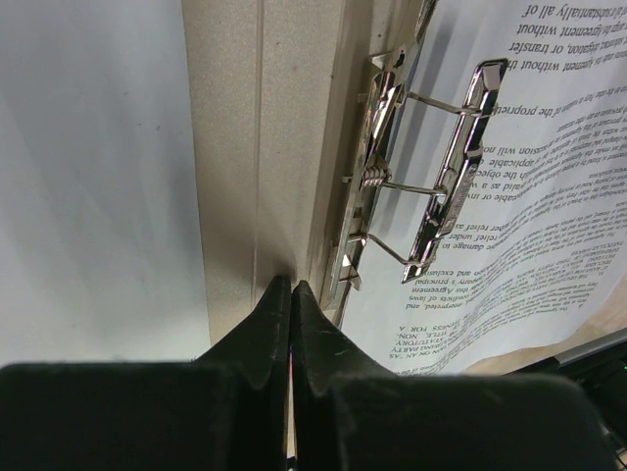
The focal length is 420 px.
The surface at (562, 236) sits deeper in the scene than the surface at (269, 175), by 4 inches.
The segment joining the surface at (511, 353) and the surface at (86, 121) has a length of 12 inches.
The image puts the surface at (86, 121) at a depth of 4 inches.
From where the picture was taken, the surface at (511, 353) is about 12 inches away.
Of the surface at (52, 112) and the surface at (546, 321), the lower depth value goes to the surface at (52, 112).
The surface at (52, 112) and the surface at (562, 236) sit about 9 inches from each other.
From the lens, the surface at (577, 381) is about 15 inches away.
